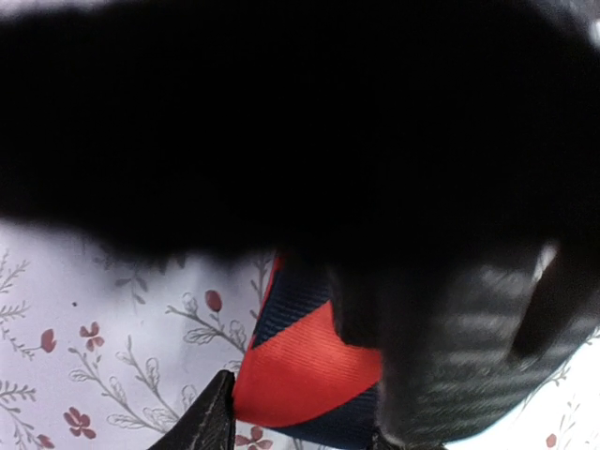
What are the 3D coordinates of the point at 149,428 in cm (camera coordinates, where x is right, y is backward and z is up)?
(-5.9, -10.0, -8.3)

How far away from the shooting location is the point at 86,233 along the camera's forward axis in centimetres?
10.9

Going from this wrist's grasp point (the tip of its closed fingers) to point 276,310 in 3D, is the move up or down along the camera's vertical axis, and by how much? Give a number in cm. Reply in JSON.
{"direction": "up", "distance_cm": 3.0}

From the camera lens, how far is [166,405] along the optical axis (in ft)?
0.33

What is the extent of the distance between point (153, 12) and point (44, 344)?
0.476 feet

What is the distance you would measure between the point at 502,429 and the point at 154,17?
0.23 m

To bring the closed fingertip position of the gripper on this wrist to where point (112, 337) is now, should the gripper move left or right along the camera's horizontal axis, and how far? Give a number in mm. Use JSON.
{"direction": "left", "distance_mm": 72}

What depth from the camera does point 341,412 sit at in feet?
0.22

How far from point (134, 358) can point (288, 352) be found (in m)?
0.07

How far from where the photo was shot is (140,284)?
0.352 ft

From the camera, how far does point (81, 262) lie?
0.352ft

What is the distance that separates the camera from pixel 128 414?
10.0cm

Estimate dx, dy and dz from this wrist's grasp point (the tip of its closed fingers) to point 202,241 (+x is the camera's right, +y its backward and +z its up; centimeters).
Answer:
(-3.4, -1.6, 4.4)

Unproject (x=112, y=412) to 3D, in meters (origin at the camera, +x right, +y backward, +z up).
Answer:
(-0.076, -0.100, -0.079)

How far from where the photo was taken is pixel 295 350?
0.07 meters

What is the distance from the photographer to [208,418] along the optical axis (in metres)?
0.06

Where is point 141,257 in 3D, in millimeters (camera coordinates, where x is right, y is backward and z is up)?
(-58, -109, -14)

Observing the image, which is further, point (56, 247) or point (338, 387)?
point (56, 247)

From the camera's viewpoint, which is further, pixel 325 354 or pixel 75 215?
pixel 75 215

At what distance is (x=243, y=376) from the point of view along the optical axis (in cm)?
7.0

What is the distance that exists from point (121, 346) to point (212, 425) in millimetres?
61

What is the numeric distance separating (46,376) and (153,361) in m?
0.06

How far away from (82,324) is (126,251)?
0.04 m

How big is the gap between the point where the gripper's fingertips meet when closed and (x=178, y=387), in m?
0.05

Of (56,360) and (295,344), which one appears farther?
(56,360)
